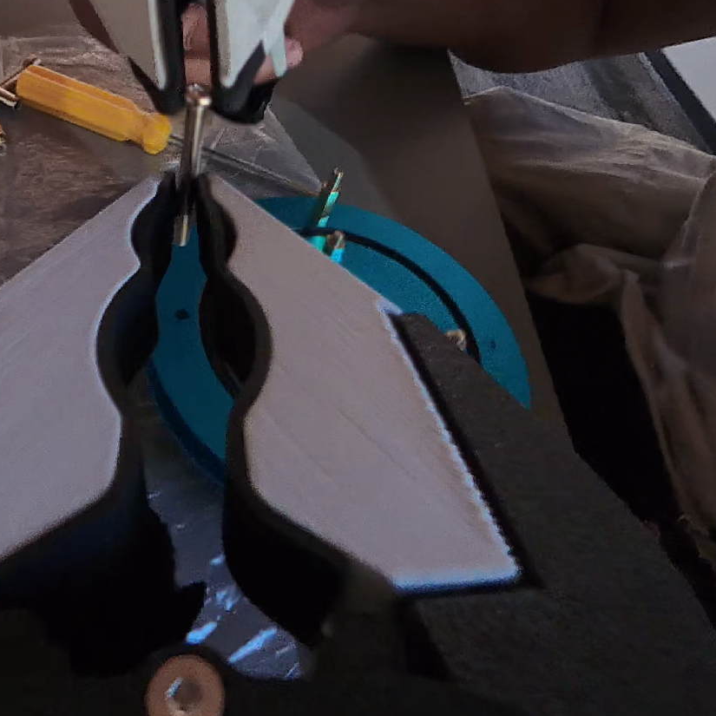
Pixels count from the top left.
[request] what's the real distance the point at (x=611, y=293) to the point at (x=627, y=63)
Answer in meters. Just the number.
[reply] 2.079
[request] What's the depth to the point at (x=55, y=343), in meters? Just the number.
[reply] 0.084
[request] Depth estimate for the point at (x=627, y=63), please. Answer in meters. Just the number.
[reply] 2.272
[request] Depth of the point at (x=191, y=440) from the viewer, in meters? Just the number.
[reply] 0.190
